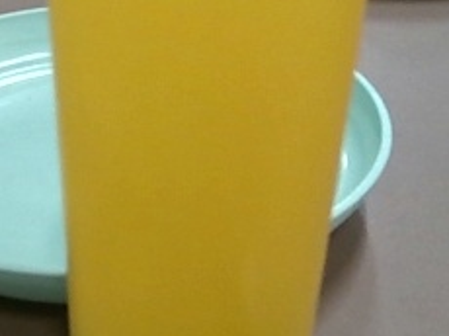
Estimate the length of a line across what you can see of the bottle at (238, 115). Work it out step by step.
Physical size ~ 4.5 cm
Endpoints: (57, 115), (346, 115)
Apparent size = 346 - 57 = 289 px
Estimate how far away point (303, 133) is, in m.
0.111
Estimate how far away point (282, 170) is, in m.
0.112
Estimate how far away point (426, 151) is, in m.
0.288
